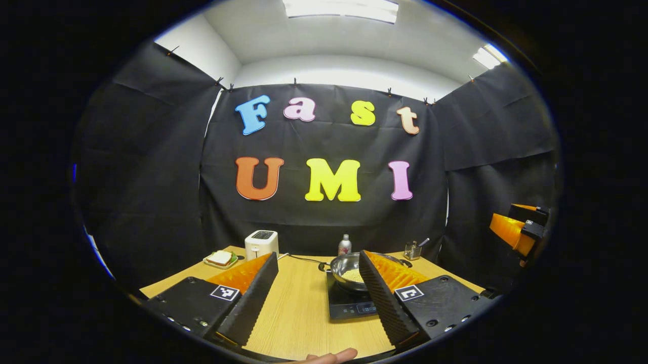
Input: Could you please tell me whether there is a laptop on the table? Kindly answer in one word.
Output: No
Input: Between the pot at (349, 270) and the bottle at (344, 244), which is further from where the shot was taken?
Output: The bottle.
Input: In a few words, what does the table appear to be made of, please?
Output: Light-coloured wood
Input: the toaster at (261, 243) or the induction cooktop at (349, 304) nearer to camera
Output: The induction cooktop.
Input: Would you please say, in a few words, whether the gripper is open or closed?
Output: It is open
